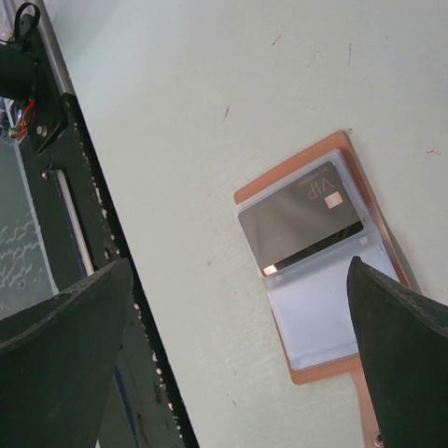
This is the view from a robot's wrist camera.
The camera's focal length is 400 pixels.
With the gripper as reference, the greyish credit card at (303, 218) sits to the right.
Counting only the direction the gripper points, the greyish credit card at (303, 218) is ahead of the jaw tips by 10.4 cm.
